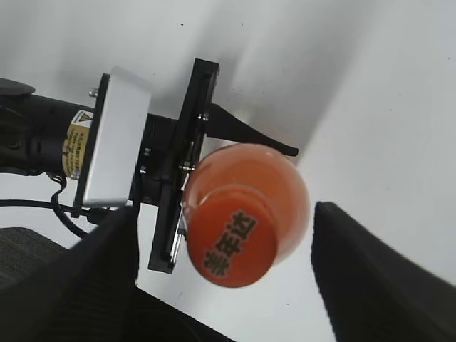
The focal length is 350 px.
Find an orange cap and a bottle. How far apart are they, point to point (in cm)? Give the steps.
Orange cap: at (231, 239), depth ~ 10.8 cm
Bottle: at (246, 197), depth ~ 11.2 cm
Difference in the image plane ~ 1.3 cm
Depth difference = 11.2 - 10.8 = 0.4 cm
Distance = sqrt(difference in the image plane**2 + depth difference**2) = sqrt(1.3**2 + 0.4**2) = 1.4 cm
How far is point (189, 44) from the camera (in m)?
0.342
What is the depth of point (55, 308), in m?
0.066
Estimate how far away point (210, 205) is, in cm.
11.1
